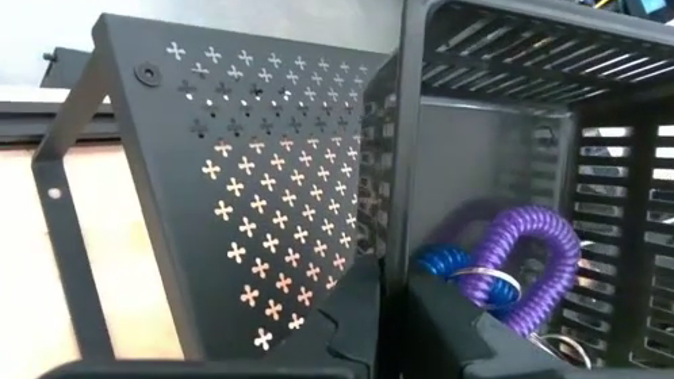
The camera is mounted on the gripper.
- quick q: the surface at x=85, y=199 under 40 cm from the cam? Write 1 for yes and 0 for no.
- 1
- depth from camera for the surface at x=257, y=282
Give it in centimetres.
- Roughly 18.5 cm from the viewpoint.
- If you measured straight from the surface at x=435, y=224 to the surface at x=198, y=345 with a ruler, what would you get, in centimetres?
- Estimated: 9.7 cm.
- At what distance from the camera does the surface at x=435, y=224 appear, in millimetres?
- That's 154 mm.
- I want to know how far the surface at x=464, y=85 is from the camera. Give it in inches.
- Somewhere near 5.9 in.
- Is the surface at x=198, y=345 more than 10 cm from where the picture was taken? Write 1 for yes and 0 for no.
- 1
